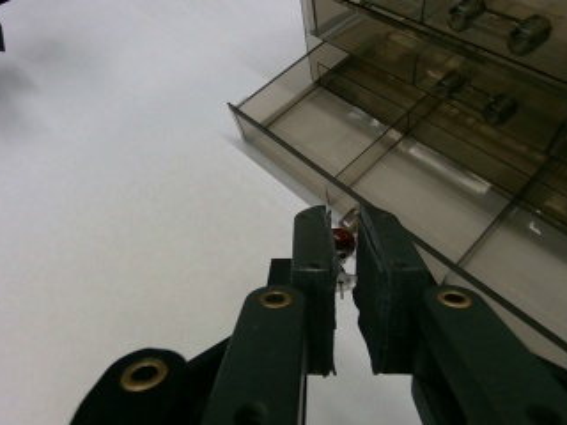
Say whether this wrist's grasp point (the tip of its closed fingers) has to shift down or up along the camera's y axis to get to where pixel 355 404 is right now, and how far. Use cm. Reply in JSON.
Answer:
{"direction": "down", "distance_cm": 7.1}

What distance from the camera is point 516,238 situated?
0.177m

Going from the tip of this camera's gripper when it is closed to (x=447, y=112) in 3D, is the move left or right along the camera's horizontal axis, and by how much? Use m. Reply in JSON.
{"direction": "right", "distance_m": 0.065}

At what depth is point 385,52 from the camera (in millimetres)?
193

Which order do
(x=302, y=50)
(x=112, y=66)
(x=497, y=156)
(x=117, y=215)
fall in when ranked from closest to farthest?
1. (x=497, y=156)
2. (x=117, y=215)
3. (x=302, y=50)
4. (x=112, y=66)

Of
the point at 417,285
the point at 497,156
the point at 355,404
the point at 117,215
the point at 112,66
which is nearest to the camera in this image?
the point at 417,285

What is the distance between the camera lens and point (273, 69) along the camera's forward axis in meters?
0.285

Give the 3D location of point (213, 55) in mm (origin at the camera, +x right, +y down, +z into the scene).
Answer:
(-55, -125, 309)

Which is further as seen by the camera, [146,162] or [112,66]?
[112,66]

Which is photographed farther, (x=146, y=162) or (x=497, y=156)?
(x=146, y=162)

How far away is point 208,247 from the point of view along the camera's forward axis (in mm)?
209

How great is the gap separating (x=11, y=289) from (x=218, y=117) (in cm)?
15.6

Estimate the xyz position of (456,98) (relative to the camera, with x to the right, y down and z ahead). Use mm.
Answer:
(78, -51, 167)

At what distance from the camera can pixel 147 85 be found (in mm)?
303

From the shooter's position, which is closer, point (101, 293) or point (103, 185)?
point (101, 293)

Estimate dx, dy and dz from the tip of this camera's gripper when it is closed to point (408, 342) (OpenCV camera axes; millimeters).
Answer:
(7, 19, -39)

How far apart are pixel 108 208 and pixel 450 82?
200 mm

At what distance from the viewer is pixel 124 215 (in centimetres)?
23.3

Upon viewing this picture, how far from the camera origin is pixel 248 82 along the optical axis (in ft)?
0.925

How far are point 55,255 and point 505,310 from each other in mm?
228

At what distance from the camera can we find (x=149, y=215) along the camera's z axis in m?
0.229

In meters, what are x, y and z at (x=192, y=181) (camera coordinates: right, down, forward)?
(-0.055, -0.019, 0.238)

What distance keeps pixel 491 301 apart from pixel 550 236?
2.52 inches

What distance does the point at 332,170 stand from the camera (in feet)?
0.725

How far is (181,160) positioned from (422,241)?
0.161m

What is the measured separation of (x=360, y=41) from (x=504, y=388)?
0.638ft

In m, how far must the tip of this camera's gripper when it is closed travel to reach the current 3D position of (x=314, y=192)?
0.101
